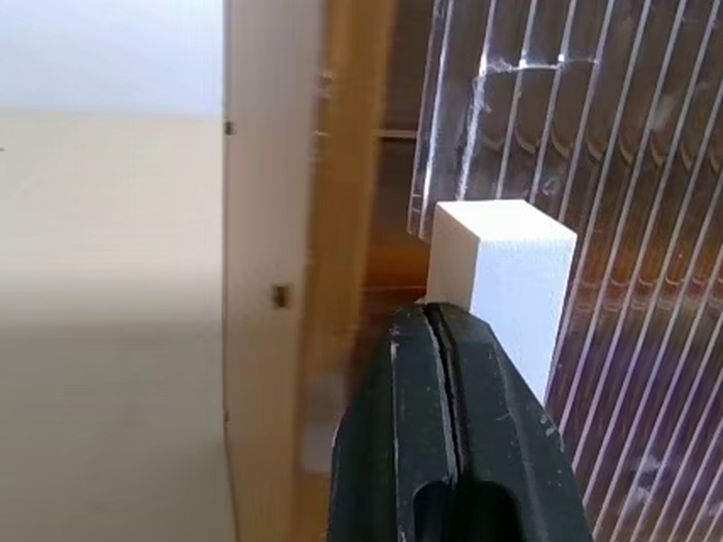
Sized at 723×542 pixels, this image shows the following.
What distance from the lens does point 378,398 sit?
7.7cm

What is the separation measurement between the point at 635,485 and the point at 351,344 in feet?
0.272

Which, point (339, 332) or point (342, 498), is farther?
point (339, 332)

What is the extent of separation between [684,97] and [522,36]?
0.106 feet

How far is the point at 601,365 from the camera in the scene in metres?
0.131

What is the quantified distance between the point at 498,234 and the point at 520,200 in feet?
0.038

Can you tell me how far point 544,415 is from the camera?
76mm

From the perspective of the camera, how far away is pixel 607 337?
0.423 ft

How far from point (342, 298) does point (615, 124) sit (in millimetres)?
55

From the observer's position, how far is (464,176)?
4.40 inches

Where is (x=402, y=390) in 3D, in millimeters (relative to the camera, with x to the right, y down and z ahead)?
(5, 14, 76)

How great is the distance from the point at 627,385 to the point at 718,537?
0.059m

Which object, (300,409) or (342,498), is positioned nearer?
(342,498)

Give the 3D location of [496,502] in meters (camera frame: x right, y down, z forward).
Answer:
(0.014, 0.023, 0.066)

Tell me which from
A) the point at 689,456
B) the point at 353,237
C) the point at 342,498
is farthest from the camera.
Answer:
the point at 689,456

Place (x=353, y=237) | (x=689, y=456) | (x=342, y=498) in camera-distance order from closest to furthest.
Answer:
1. (x=342, y=498)
2. (x=353, y=237)
3. (x=689, y=456)

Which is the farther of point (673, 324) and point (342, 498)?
point (673, 324)

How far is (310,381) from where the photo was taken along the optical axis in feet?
0.354

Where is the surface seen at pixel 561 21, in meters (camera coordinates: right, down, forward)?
(0.031, -0.039, 0.103)

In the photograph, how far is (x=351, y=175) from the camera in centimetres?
9.6

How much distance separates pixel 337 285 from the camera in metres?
0.103

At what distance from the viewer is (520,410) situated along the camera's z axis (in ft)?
0.246

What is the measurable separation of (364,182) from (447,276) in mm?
20
